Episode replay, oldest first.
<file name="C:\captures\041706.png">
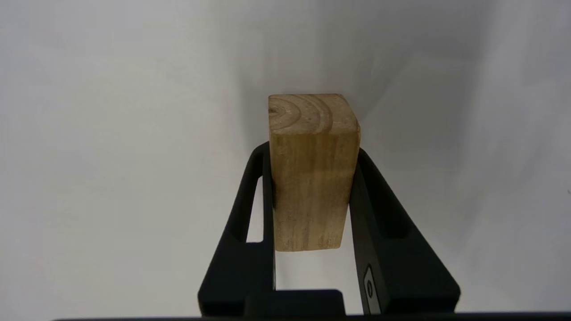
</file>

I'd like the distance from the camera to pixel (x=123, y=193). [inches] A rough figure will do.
7 inches
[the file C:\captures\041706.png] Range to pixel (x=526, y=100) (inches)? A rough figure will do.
4 inches
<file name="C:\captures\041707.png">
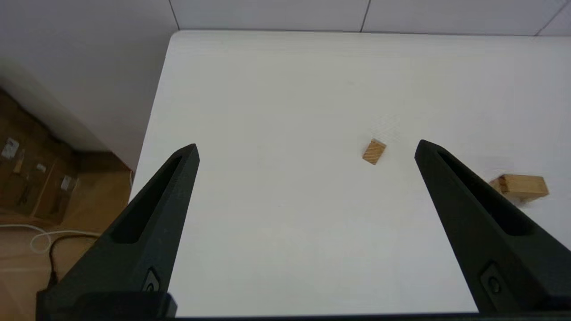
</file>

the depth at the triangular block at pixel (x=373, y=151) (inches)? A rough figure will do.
19 inches
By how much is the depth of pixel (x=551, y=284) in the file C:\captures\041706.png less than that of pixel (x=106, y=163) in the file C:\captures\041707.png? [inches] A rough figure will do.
45 inches
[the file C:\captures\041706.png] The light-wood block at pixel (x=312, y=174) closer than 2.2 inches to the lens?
No
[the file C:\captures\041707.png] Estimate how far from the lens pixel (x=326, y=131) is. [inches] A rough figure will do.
20 inches
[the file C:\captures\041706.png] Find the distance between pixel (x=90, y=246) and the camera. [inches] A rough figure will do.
8 inches
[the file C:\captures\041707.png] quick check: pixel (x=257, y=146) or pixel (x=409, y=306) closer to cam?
Pixel (x=409, y=306)
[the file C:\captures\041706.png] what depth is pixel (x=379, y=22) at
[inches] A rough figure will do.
4 inches
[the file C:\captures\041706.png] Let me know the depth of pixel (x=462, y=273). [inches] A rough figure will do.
7 inches
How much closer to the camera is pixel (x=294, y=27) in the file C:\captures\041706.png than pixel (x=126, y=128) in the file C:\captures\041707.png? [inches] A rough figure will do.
34 inches
